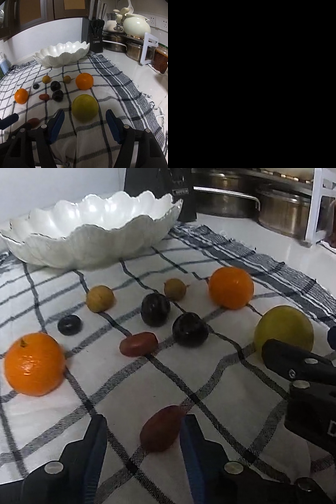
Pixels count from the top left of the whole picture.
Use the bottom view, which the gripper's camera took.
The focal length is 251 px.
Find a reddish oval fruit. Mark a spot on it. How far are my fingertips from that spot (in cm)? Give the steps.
Where the fingertips would meet: pixel (142, 422), depth ~ 13.1 cm
Reddish oval fruit: pixel (161, 429), depth ~ 13.2 cm
Forward = object depth - fingertip depth = 13.2 - 13.1 = 0.1 cm
Right of the fingertips ~ 1.0 cm
Down from the fingertips ~ 0.4 cm
Straight-line distance = sqrt(forward**2 + right**2 + down**2) = sqrt(0.1**2 + 1.0**2 + 0.4**2) = 1.1 cm
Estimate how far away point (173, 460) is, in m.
0.13
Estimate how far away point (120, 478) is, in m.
0.12
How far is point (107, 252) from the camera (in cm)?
27.7
